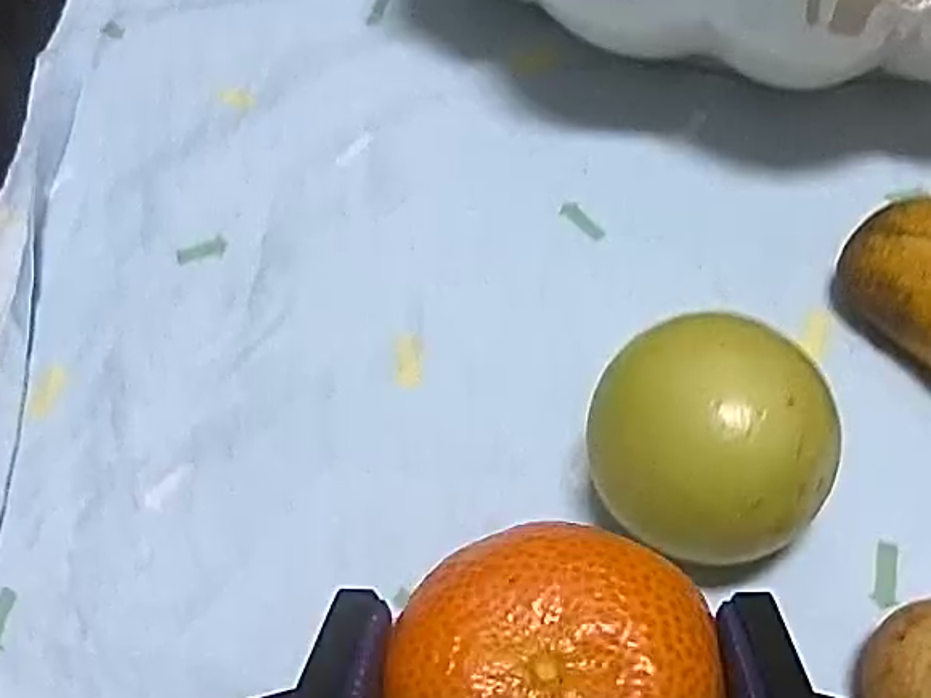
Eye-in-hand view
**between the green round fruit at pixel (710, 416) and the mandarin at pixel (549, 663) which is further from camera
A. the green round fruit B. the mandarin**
A

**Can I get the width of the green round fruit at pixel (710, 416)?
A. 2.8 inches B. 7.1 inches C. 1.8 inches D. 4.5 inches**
C

